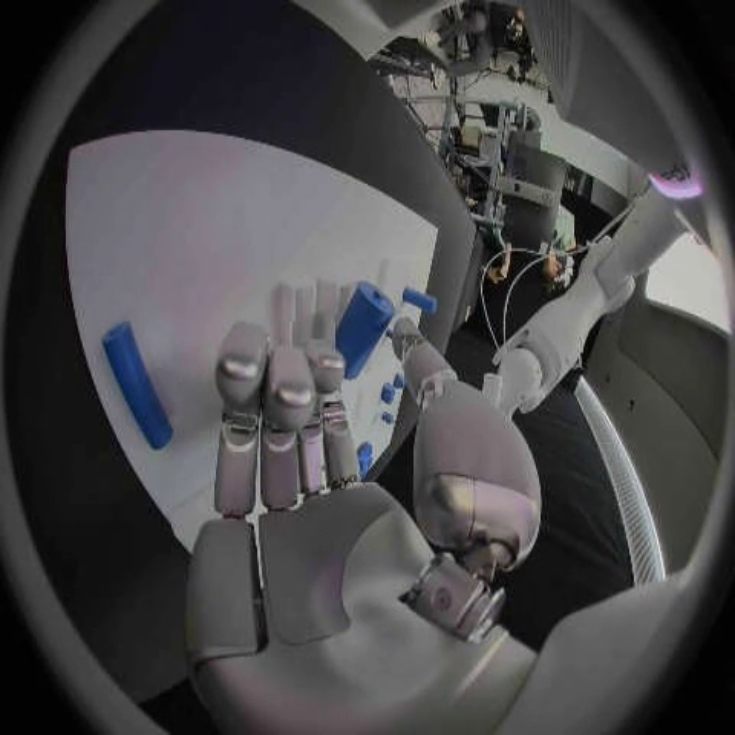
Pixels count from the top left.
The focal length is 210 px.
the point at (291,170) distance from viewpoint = 98 millimeters
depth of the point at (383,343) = 258 millimeters
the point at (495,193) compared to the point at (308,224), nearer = The point at (308,224)
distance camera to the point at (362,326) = 160 millimeters
